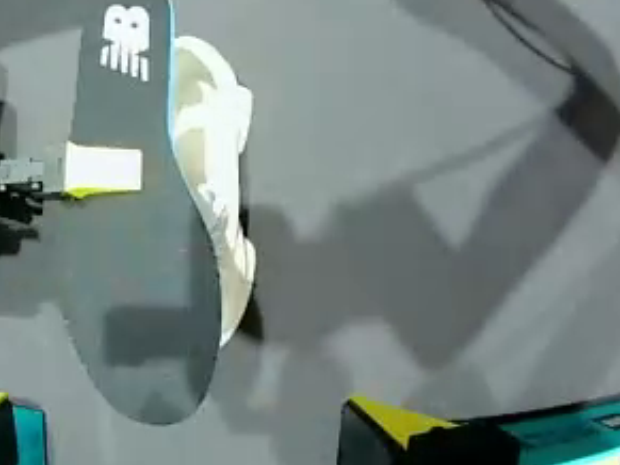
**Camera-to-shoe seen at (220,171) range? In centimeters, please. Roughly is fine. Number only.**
36

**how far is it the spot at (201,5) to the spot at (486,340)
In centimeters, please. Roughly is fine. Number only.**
50

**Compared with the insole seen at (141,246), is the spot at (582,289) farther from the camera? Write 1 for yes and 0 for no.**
1

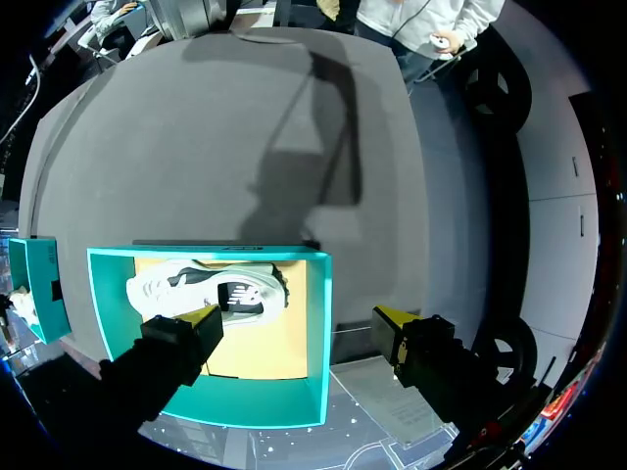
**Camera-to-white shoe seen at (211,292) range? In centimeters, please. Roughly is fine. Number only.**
25

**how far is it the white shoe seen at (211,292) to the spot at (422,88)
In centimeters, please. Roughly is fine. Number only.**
212

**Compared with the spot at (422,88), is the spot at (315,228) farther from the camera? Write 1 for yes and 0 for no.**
0

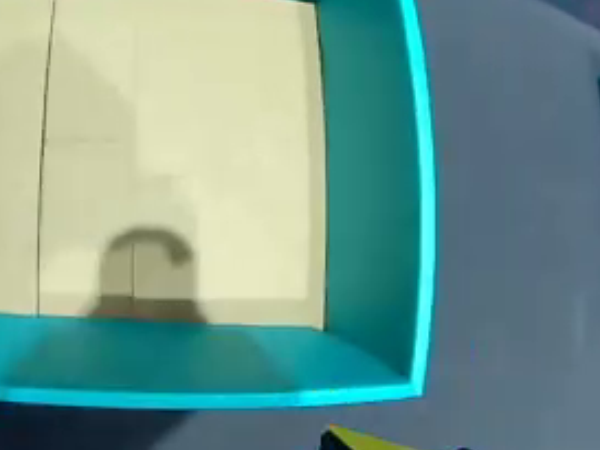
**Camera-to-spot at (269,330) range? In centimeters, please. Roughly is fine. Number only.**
32

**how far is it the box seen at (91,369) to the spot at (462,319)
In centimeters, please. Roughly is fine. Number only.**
32

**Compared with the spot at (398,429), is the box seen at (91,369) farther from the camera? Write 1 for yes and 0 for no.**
0

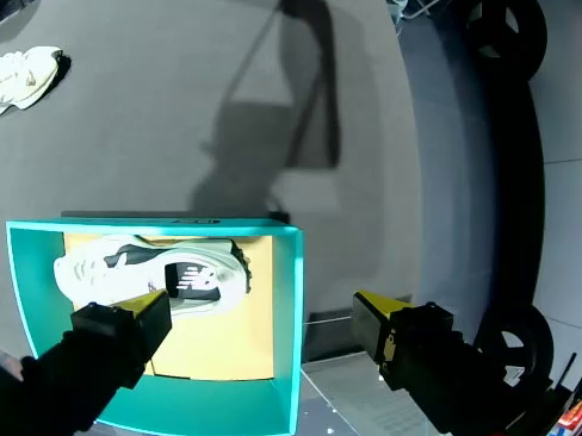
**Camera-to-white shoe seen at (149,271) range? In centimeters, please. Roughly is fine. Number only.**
24

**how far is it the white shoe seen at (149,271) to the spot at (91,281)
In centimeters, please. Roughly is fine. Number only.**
10

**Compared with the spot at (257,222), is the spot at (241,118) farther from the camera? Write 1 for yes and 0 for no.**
1

